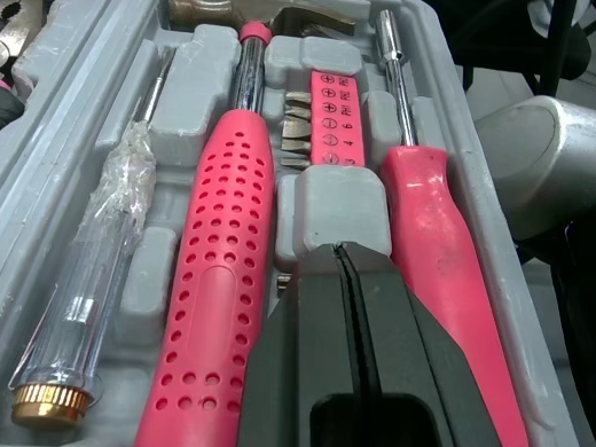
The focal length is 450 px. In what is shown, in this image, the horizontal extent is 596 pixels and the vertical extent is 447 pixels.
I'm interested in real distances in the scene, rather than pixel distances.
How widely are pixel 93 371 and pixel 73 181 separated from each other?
4.8 centimetres

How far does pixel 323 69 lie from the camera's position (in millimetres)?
153

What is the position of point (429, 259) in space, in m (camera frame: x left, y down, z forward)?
(-0.031, 0.009, 0.107)

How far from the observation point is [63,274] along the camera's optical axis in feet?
0.316

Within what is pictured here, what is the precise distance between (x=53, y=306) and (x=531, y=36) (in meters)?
0.854

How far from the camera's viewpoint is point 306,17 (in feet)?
0.578

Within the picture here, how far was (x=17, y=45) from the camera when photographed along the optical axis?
139mm

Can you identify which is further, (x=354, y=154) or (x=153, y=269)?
(x=354, y=154)

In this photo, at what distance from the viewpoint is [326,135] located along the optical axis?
132 millimetres

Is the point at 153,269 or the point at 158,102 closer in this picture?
the point at 153,269

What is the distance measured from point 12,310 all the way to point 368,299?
0.070 m

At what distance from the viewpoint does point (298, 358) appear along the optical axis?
0.060 m

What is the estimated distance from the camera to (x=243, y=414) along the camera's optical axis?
0.058 m

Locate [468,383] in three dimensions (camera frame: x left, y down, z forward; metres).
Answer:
(-0.023, 0.021, 0.060)

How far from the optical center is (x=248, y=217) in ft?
0.356

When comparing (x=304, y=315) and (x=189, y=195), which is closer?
(x=304, y=315)

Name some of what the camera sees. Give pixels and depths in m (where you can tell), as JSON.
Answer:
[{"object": "clear-handled screwdriver", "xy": [86, 302]}, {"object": "pink screwdriver", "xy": [442, 279], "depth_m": 0.103}]

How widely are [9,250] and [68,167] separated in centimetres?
2.6
